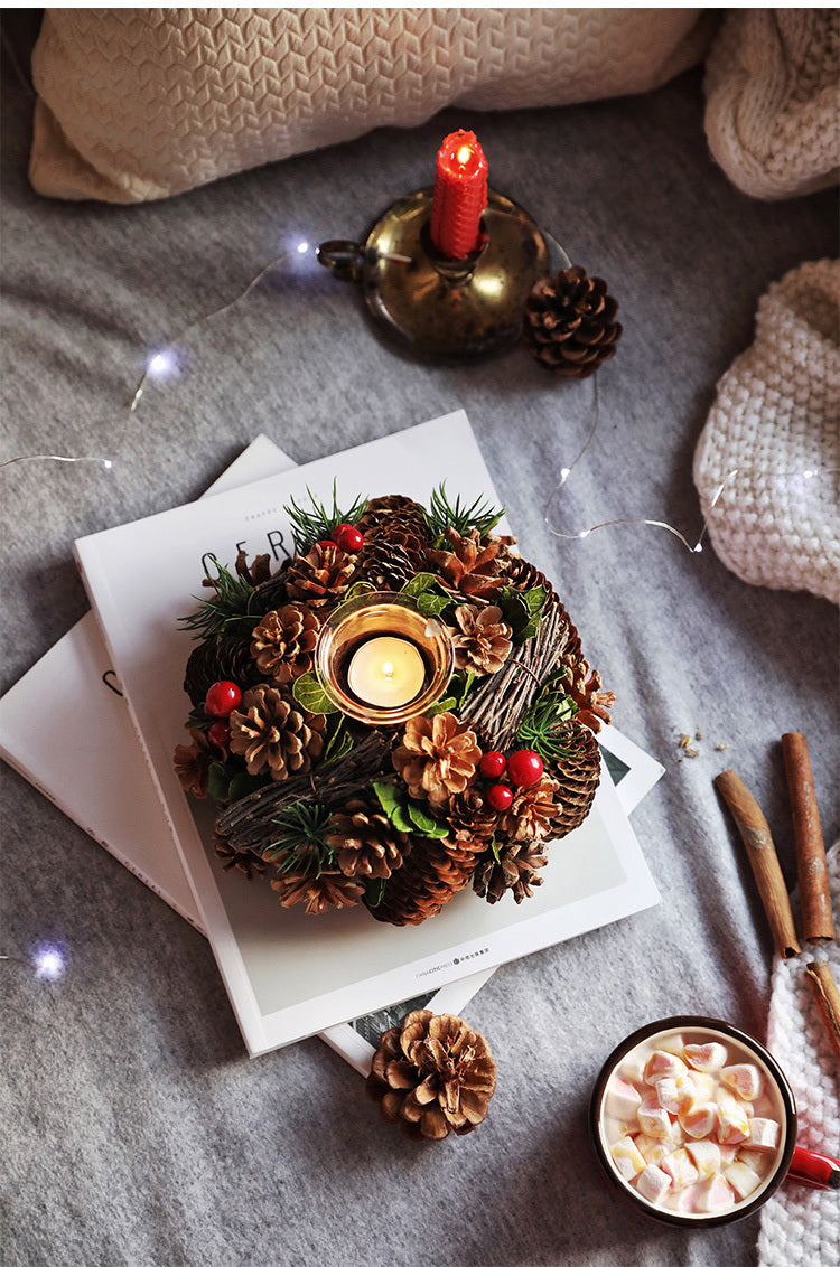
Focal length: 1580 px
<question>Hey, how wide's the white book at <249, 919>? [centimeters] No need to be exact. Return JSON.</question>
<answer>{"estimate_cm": 21}</answer>
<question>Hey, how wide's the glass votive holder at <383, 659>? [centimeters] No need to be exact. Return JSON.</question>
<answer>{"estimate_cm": 6}</answer>
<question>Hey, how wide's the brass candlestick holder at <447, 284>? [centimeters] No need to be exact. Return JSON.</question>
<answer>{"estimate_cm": 9}</answer>
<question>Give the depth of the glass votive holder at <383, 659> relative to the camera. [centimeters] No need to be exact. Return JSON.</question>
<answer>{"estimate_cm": 67}</answer>
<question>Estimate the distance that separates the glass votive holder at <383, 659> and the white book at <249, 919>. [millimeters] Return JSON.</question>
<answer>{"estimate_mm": 153}</answer>
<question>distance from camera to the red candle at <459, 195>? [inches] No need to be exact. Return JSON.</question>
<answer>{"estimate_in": 29}</answer>
